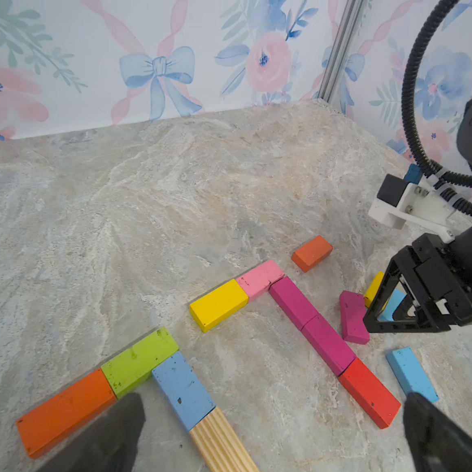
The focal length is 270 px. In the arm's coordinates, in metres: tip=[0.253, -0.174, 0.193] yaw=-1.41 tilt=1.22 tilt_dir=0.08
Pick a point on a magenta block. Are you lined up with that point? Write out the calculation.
Magenta block: pixel (351, 300)
Going straight down, the gripper lands at: (228, 467)
Offset right in the image ≈ 0.140 m
Offset up in the image ≈ 0.165 m
Image right, in the arm's axes = (cos(yaw), sin(yaw)) = (cos(-1.41), sin(-1.41)) = (0.160, -0.987)
Image up, in the arm's axes = (-sin(yaw), cos(yaw)) = (0.987, 0.160)
Move = offset right * image right + offset up * image up = 0.140 * (0.160, -0.987) + 0.165 * (0.987, 0.160) = (0.185, -0.112) m
Target = tip + move = (0.253, -0.174) + (0.185, -0.112) = (0.438, -0.286) m
Distance to move = sqrt(0.185^2 + (-0.112)^2) = 0.216 m
Lined up (within 0.02 m)? 0.216 >= 0.02, so no
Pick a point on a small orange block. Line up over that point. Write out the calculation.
Small orange block: pixel (316, 249)
Going straight down, the gripper lands at: (228, 467)
Offset right in the image ≈ 0.100 m
Offset up in the image ≈ 0.238 m
Image right, in the arm's axes = (cos(yaw), sin(yaw)) = (cos(-1.41), sin(-1.41)) = (0.160, -0.987)
Image up, in the arm's axes = (-sin(yaw), cos(yaw)) = (0.987, 0.160)
Move = offset right * image right + offset up * image up = 0.100 * (0.160, -0.987) + 0.238 * (0.987, 0.160) = (0.251, -0.061) m
Target = tip + move = (0.253, -0.174) + (0.251, -0.061) = (0.504, -0.235) m
Distance to move = sqrt(0.251^2 + (-0.061)^2) = 0.258 m
Lined up before moving (within 0.02 m)? 0.258 >= 0.02, so no
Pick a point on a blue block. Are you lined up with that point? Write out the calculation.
Blue block: pixel (186, 393)
Going straight down, the gripper lands at: (228, 467)
Offset right in the image ≈ -0.043 m
Offset up in the image ≈ 0.048 m
Image right, in the arm's axes = (cos(yaw), sin(yaw)) = (cos(-1.41), sin(-1.41)) = (0.160, -0.987)
Image up, in the arm's axes = (-sin(yaw), cos(yaw)) = (0.987, 0.160)
Move = offset right * image right + offset up * image up = -0.043 * (0.160, -0.987) + 0.048 * (0.987, 0.160) = (0.040, 0.050) m
Target = tip + move = (0.253, -0.174) + (0.040, 0.050) = (0.293, -0.124) m
Distance to move = sqrt(0.040^2 + 0.050^2) = 0.064 m
Lined up (within 0.02 m)? 0.064 >= 0.02, so no
